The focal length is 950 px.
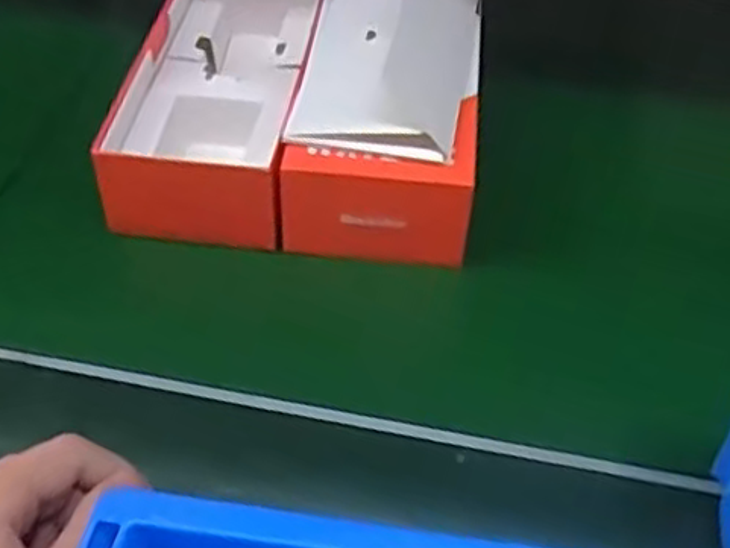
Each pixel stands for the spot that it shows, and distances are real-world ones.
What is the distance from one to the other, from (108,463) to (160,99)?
8.94 inches

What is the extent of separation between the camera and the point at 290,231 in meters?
0.47

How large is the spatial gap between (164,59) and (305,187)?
145 millimetres

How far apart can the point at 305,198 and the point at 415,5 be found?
11.3 cm

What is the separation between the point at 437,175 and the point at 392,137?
2.8 centimetres

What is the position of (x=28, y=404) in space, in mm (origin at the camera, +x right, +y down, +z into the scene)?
(-147, 57, 413)

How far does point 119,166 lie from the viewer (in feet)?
1.51

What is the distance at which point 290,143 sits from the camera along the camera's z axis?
453 mm

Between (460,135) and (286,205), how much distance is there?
9.1 cm

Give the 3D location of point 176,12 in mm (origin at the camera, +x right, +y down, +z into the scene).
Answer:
(-113, -156, 569)

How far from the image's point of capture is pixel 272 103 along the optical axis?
20.06 inches

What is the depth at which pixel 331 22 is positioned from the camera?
20.78 inches

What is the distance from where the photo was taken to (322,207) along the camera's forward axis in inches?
18.00

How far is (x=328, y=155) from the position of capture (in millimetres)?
450

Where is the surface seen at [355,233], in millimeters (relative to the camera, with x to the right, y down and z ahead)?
(-4, -20, 465)

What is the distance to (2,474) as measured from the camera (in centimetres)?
32.0

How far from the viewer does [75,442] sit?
34.8 cm
